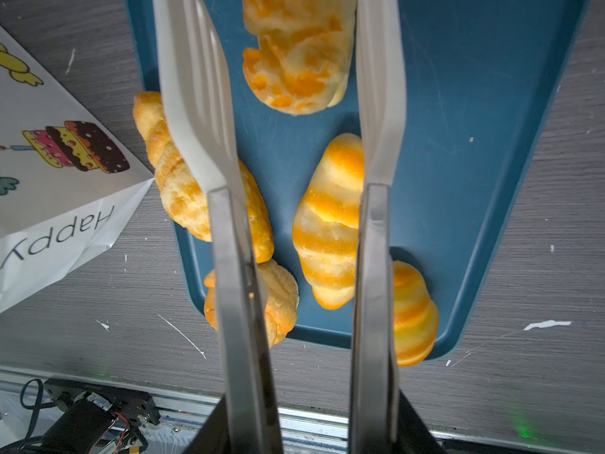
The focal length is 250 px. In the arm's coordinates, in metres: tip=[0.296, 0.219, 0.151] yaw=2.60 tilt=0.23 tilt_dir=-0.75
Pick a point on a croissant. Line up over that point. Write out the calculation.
Croissant: at (183, 197)
Where the gripper would land: (341, 250)
Error right in the picture: about -0.108 m
Error up in the picture: about 0.032 m
Picture right, in the arm's axes = (cos(yaw), sin(yaw)) = (cos(2.60), sin(2.60)) = (-0.857, 0.516)
Picture up, in the arm's axes = (-sin(yaw), cos(yaw)) = (-0.516, -0.857)
Move = error right * picture right + error up * picture up = -0.108 * (-0.857, 0.516) + 0.032 * (-0.516, -0.857) = (0.076, -0.083) m
New position = tip + move = (0.296, 0.219) + (0.076, -0.083) = (0.372, 0.136) m
Length of the move = sqrt(0.076^2 + (-0.083)^2) = 0.113 m
Already lined up (within 0.02 m)? 0.113 >= 0.02, so no
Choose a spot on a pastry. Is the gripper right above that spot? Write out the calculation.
Pastry: at (326, 215)
Where the gripper would land: (341, 250)
Error right in the picture: about -0.012 m
Error up in the picture: about 0.022 m
Picture right, in the arm's axes = (cos(yaw), sin(yaw)) = (cos(2.60), sin(2.60)) = (-0.857, 0.516)
Picture up, in the arm's axes = (-sin(yaw), cos(yaw)) = (-0.516, -0.857)
Move = error right * picture right + error up * picture up = -0.012 * (-0.857, 0.516) + 0.022 * (-0.516, -0.857) = (-0.001, -0.025) m
New position = tip + move = (0.296, 0.219) + (-0.001, -0.025) = (0.295, 0.194) m
Length of the move = sqrt((-0.001)^2 + (-0.025)^2) = 0.025 m
Lined up (within 0.02 m)? 0.025 >= 0.02, so no
